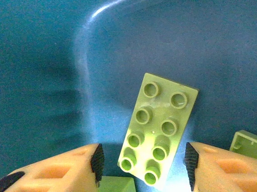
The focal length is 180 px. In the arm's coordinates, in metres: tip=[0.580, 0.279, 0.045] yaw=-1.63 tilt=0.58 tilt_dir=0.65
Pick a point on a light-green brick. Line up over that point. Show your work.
Light-green brick: pixel (159, 134)
Where the gripper would land: (150, 145)
Error right in the picture ≈ 0.005 m
Error up in the picture ≈ 0.006 m
Picture right, in the arm's axes = (cos(yaw), sin(yaw)) = (cos(-1.63), sin(-1.63)) = (-0.059, -0.998)
Picture up, in the arm's axes = (-sin(yaw), cos(yaw)) = (0.998, -0.059)
Move = error right × picture right + error up × picture up = 0.005 × (-0.059, -0.998) + 0.006 × (0.998, -0.059) = (0.006, -0.005) m
New position = tip + move = (0.580, 0.279) + (0.006, -0.005) = (0.586, 0.274) m
Length of the move = √(0.006² + (-0.005)²) = 0.008 m
Lined up to begin with (within 0.02 m)? 0.008 < 0.02, so yes
